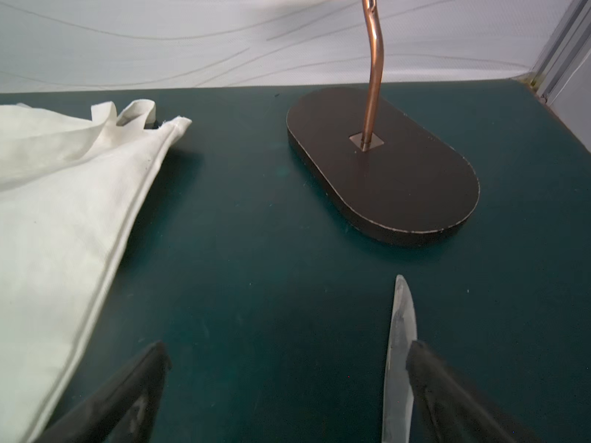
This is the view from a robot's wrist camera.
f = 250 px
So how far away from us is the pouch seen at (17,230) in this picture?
Its depth is about 0.181 metres.
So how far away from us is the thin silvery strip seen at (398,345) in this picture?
Its depth is about 0.167 metres.
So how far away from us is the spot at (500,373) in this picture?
Its depth is about 0.159 metres.
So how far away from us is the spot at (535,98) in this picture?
Its depth is about 0.349 metres.
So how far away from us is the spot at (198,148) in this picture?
Its depth is about 0.296 metres.
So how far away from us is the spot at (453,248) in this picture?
Its depth is about 0.209 metres.
